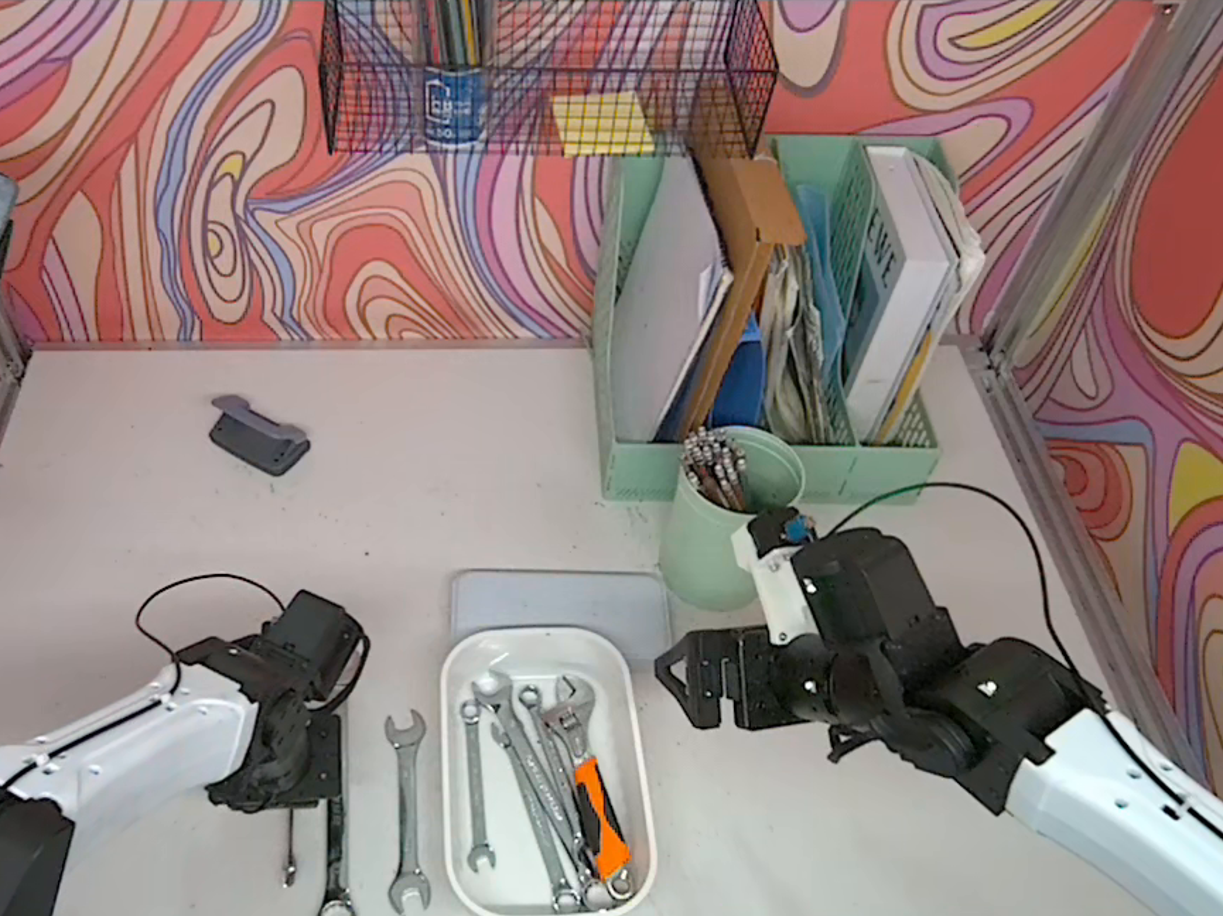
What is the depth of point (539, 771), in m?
0.896
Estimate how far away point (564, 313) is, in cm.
124.6
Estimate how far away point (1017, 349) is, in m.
1.238
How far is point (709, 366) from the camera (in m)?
0.950
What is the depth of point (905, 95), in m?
1.037
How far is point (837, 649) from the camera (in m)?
0.623
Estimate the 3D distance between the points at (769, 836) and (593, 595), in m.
0.255
